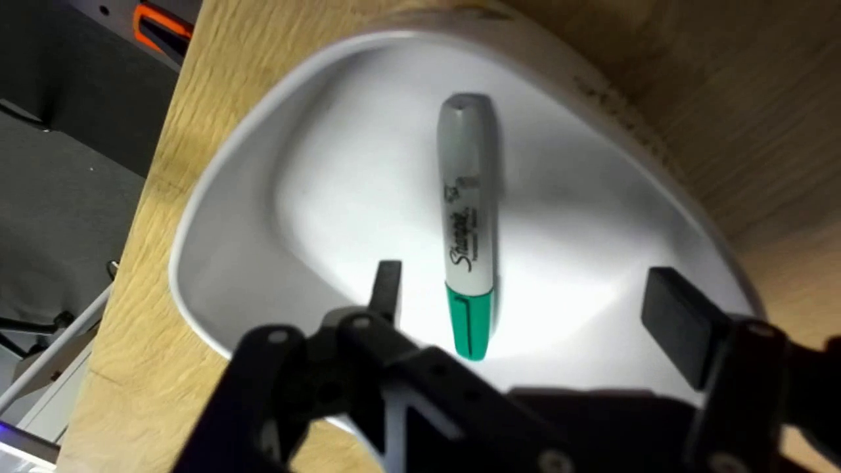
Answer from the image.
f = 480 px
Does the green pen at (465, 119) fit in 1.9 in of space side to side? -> yes
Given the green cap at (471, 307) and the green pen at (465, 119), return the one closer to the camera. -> the green pen
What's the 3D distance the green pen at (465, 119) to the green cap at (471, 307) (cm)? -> 9 cm
